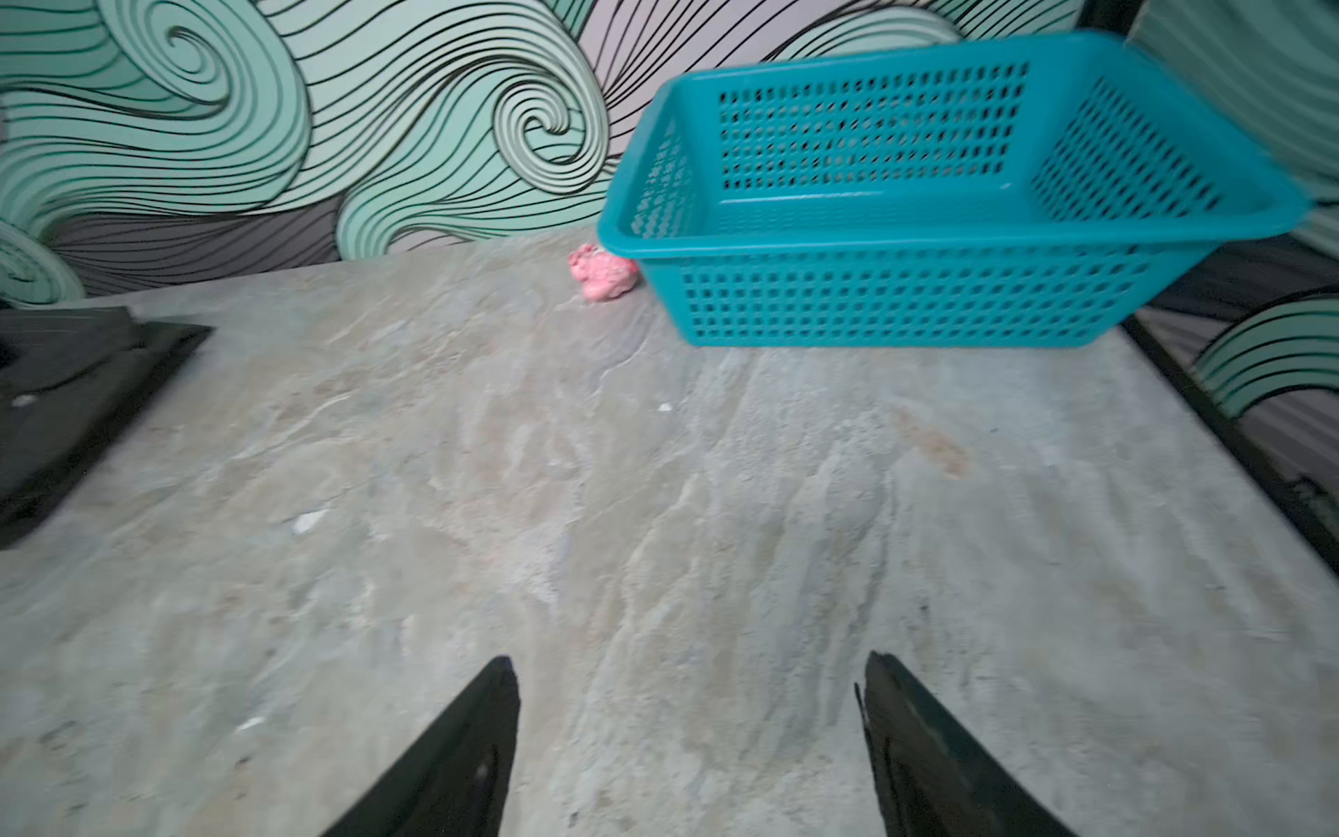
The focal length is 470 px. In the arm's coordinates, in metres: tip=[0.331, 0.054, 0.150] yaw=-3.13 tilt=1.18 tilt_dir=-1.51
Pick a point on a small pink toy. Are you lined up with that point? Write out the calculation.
Small pink toy: pixel (607, 274)
Spot straight below the gripper: (719, 768)
Offset right in the image ≈ -0.071 m
Offset up in the image ≈ 0.306 m
Image right, in the arm's axes = (cos(yaw), sin(yaw)) = (cos(-3.13), sin(-3.13)) = (-1.000, -0.012)
Image up, in the arm's axes = (-sin(yaw), cos(yaw)) = (0.012, -1.000)
Move = offset right × image right + offset up × image up = -0.071 × (-1.000, -0.012) + 0.306 × (0.012, -1.000) = (0.075, -0.305) m
Goal = tip + move = (0.331, 0.054) + (0.075, -0.305) = (0.406, -0.251) m
Distance to move = √(0.075² + (-0.305)²) = 0.314 m
Lined up (within 0.02 m)? 0.314 ≥ 0.02, so no
